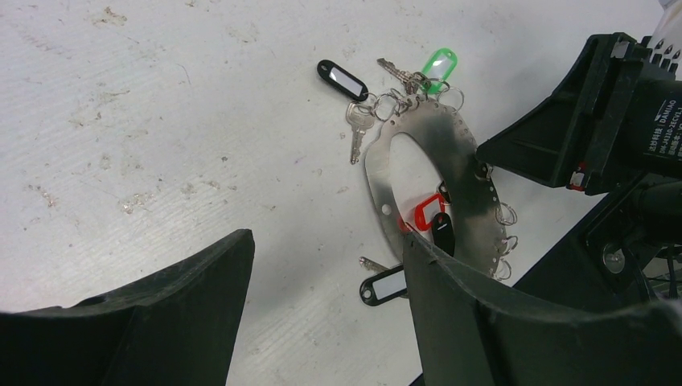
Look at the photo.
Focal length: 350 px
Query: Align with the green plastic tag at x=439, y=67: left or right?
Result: right
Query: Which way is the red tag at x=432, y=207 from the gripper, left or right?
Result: right
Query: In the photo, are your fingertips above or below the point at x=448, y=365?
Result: above
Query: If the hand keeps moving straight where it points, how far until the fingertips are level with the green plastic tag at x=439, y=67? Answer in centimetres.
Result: around 21.8 cm
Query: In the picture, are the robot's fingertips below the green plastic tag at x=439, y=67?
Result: yes
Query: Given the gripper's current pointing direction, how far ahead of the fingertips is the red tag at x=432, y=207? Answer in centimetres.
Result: around 10.0 cm
